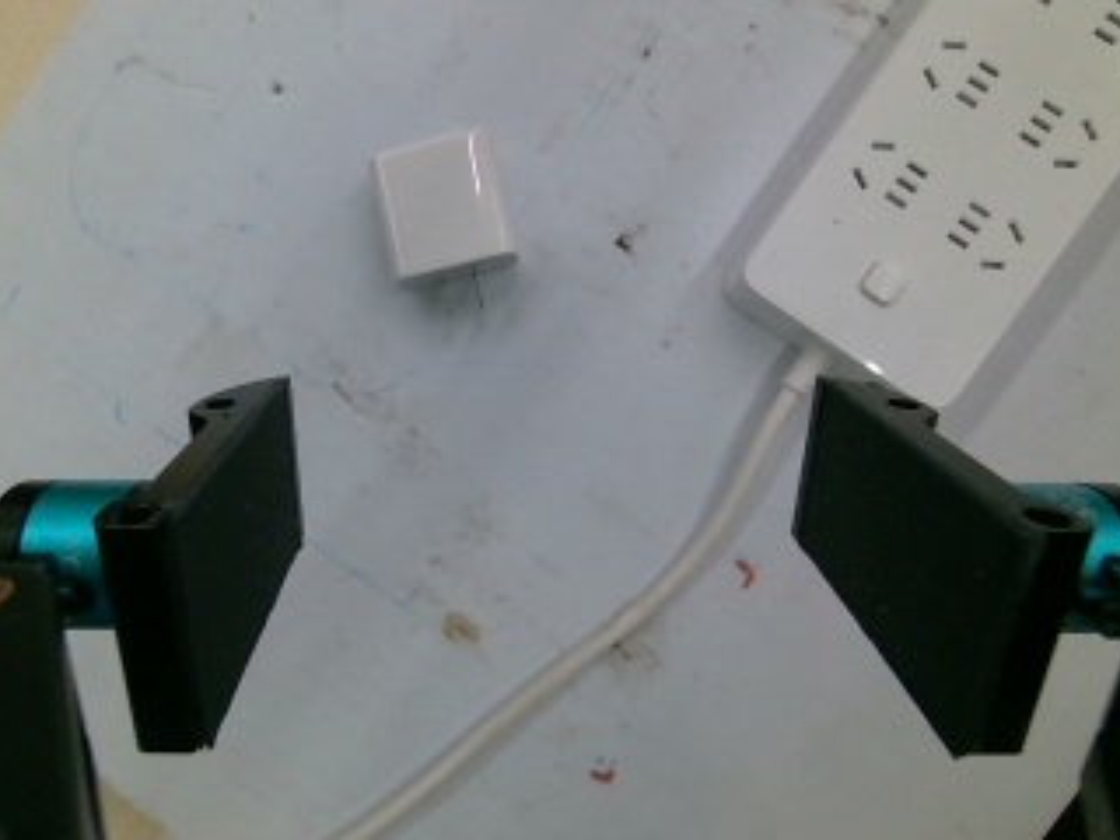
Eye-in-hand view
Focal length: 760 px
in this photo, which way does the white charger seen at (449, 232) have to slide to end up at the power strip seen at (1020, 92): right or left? right
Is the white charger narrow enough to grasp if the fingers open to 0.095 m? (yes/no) yes
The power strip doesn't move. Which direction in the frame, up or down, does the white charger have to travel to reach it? up
